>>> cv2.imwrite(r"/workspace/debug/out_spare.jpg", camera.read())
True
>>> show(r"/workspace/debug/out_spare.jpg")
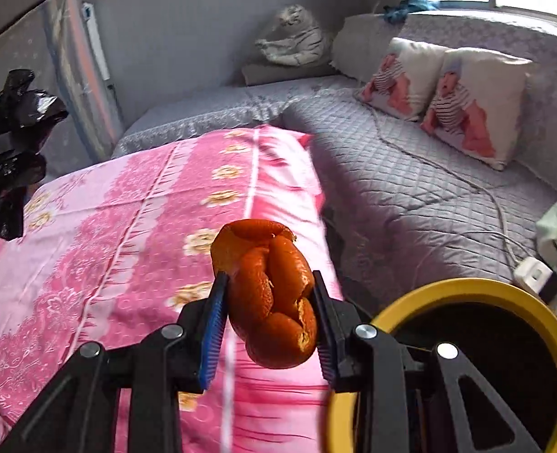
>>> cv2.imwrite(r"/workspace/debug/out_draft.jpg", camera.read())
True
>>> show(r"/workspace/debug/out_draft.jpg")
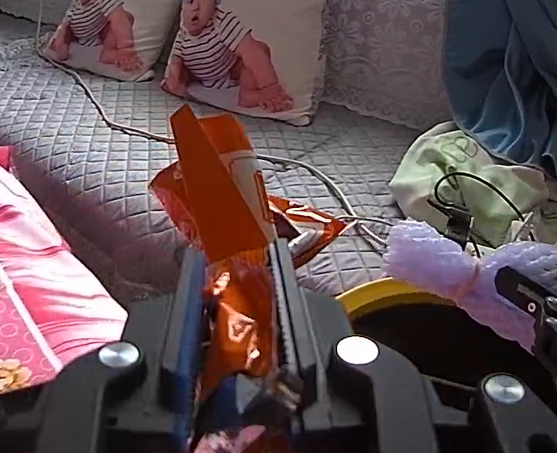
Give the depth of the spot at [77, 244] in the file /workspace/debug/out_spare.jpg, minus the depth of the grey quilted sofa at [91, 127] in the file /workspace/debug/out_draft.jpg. -51.5 cm
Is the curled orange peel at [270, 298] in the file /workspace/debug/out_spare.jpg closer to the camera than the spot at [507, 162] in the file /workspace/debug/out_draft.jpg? yes
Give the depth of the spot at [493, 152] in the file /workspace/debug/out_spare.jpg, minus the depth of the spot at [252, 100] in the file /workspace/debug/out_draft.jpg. -36.4 cm
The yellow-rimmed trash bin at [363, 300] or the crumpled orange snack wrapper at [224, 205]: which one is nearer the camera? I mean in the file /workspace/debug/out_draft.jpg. the crumpled orange snack wrapper
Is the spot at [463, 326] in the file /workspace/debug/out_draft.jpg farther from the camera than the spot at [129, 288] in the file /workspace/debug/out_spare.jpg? yes
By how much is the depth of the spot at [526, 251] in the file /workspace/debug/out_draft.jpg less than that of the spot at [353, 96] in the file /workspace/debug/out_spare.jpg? 99.2 cm
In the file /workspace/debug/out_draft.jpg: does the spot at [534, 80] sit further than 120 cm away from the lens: no
